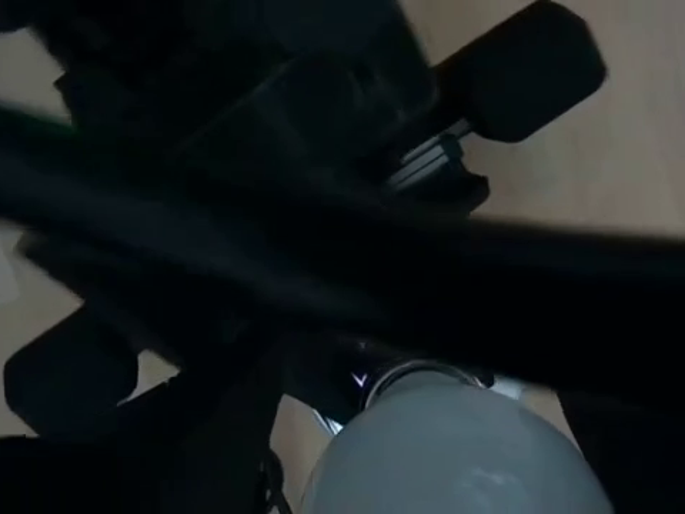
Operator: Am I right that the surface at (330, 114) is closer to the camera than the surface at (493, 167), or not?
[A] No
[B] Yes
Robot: B
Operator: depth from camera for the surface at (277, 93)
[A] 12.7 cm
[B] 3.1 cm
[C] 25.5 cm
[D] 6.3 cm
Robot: D
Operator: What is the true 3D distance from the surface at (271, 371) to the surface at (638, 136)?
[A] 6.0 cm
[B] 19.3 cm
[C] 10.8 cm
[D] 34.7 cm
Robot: B
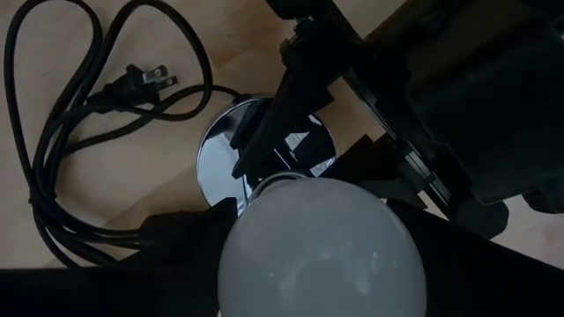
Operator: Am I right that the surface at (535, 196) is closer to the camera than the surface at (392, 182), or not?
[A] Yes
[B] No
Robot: A
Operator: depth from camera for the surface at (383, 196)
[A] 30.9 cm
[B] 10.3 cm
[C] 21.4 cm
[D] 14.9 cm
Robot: D
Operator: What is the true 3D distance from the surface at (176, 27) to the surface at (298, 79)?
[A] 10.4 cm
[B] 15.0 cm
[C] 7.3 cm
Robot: A
